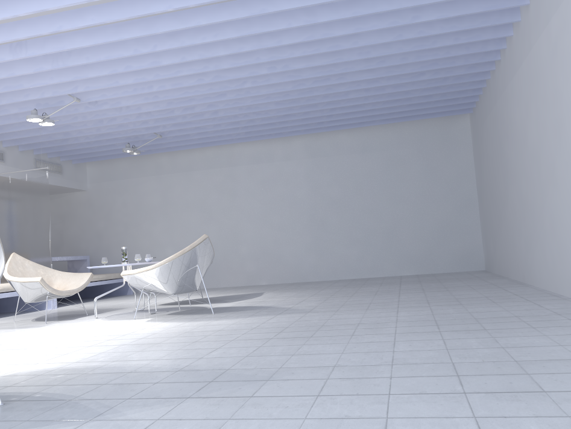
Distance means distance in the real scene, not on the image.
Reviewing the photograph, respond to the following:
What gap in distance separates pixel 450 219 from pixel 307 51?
179 inches

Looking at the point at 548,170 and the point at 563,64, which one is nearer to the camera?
the point at 563,64

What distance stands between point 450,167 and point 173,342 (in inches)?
257

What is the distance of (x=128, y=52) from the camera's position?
4.96m

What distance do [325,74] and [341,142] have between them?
10.7ft

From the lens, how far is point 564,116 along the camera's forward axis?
3922 millimetres

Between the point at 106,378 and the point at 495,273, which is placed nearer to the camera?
the point at 106,378

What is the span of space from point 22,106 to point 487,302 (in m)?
5.60

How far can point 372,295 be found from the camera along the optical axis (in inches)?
224

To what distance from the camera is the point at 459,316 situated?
3621 mm

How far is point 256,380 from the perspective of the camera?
7.27ft

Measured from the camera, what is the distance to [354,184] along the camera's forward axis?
9.09 metres

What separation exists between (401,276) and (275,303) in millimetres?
3580

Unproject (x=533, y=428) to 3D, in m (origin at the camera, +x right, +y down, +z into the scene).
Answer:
(0.66, 0.57, 1.43)

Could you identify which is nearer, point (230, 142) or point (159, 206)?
point (230, 142)

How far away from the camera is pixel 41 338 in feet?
13.6

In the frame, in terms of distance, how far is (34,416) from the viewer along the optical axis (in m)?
1.92

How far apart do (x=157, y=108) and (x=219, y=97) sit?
84 centimetres

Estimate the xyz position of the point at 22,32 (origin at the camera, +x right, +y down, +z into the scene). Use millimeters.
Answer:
(-2175, -1503, 4400)

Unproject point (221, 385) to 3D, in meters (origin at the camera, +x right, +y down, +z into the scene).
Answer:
(-0.26, 0.70, 2.18)

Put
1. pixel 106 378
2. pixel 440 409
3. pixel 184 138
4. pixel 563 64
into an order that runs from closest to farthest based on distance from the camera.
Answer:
pixel 440 409, pixel 106 378, pixel 563 64, pixel 184 138

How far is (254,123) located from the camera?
796 cm

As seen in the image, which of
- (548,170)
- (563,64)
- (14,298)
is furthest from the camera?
(14,298)
